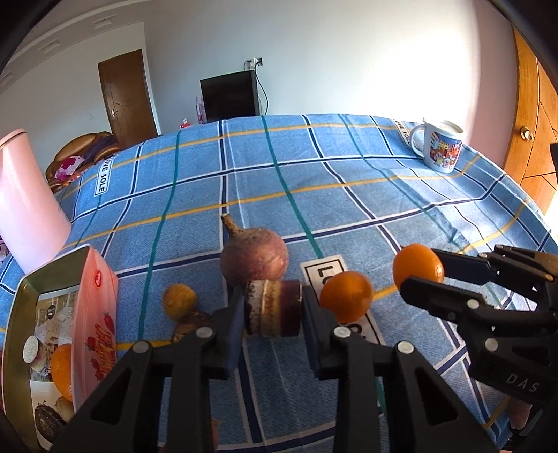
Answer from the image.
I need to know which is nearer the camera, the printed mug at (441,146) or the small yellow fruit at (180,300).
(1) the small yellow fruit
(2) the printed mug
(1)
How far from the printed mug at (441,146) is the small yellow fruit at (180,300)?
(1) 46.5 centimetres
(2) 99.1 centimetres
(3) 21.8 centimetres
(1)
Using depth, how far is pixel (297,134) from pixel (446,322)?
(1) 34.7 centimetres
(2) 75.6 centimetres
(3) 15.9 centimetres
(1)
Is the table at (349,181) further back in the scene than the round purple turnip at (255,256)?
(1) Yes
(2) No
(1)
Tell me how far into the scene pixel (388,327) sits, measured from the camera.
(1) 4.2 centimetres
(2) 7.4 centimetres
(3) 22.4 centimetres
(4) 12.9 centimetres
(4)
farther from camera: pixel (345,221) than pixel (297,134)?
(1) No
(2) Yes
(1)
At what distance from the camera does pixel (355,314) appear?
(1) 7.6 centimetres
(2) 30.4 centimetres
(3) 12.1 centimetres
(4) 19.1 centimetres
(3)
